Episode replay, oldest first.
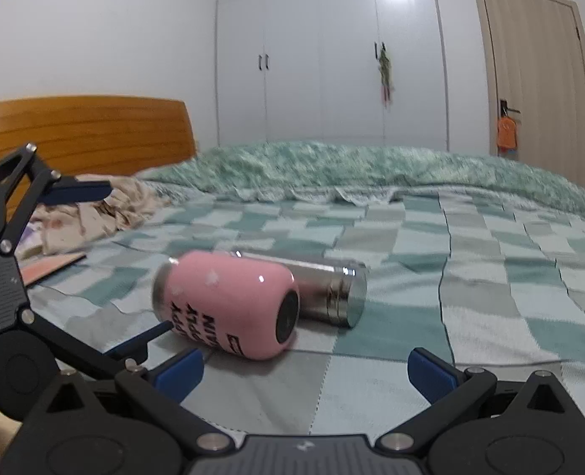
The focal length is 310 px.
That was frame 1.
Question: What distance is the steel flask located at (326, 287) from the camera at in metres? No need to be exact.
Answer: 0.28 metres.

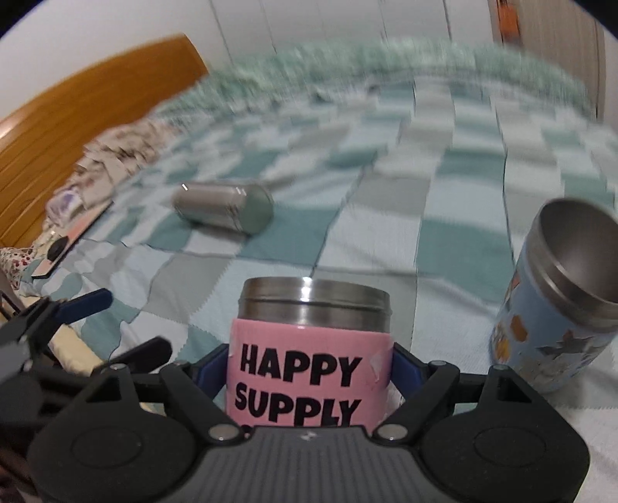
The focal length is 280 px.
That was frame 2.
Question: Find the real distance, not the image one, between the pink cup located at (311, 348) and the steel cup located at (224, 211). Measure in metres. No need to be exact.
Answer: 0.28 metres.

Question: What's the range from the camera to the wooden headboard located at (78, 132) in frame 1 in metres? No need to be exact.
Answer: 1.17 metres.

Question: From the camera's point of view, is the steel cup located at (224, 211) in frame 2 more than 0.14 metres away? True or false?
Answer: True.

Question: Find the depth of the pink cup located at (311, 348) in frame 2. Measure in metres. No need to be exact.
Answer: 0.10 metres.

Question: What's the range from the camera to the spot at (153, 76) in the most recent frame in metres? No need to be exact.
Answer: 1.23 metres.

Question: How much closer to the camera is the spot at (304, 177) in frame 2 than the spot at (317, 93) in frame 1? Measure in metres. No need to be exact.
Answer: 1.67 metres.

